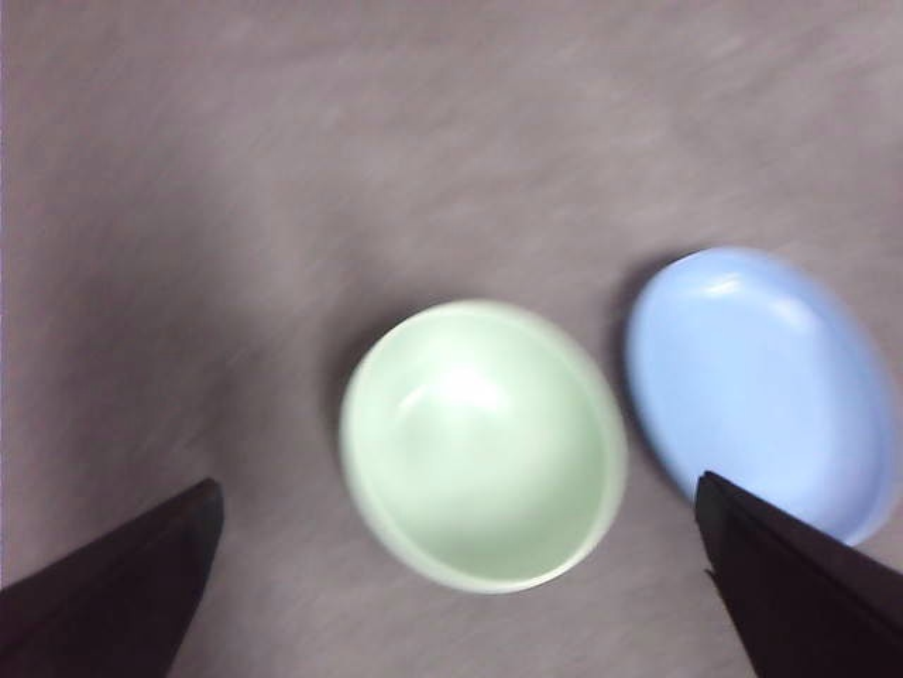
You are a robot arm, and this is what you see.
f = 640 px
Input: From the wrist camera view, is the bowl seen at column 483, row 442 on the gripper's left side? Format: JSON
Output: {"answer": false}
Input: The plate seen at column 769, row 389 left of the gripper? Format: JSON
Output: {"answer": false}
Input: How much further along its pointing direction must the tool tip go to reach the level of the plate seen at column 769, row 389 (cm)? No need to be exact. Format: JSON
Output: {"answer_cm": 29}
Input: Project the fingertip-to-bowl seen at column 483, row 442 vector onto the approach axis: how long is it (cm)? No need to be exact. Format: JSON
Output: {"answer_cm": 21}
